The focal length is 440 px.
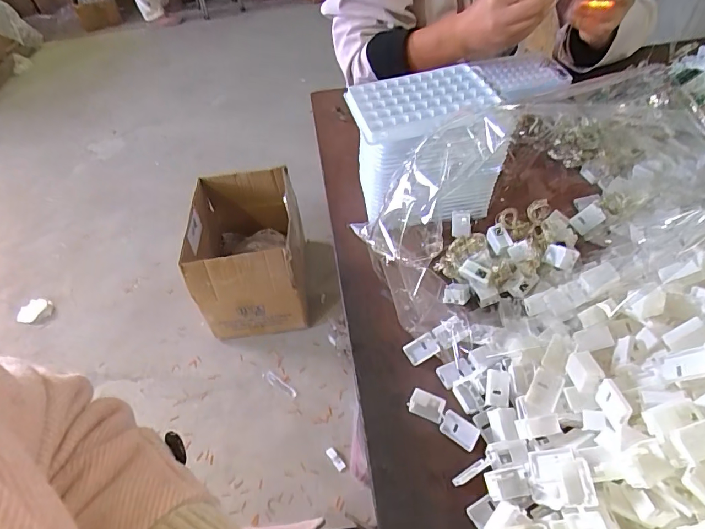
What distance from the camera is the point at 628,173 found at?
1.582 feet

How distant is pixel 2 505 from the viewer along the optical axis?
17.4 centimetres

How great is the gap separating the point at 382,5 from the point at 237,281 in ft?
2.310

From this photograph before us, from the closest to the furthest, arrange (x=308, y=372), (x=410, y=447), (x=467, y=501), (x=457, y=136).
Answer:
1. (x=467, y=501)
2. (x=410, y=447)
3. (x=457, y=136)
4. (x=308, y=372)

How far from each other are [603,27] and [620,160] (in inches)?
7.14

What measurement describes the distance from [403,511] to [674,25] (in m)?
1.266

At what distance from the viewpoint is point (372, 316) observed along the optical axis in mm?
405

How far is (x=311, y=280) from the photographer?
1344 mm

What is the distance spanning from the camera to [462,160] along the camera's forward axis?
0.409m

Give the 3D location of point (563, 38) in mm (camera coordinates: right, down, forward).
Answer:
(315, -337, 655)

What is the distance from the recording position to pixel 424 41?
0.605 meters

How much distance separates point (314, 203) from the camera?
1624 mm

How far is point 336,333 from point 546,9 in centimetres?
88.2

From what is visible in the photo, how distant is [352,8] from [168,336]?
1.030 m

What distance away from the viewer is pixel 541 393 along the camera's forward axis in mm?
309

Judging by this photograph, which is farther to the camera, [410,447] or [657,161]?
[657,161]

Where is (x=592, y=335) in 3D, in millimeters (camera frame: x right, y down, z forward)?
(180, 54, 329)

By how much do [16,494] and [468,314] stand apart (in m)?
0.316

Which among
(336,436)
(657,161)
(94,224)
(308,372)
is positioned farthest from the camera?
(94,224)

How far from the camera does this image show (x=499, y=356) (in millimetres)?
352

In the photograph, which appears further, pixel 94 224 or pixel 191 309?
pixel 94 224

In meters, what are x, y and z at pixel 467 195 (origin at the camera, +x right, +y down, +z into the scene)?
(0.117, -0.071, 0.448)

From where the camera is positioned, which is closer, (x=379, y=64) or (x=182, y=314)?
(x=379, y=64)
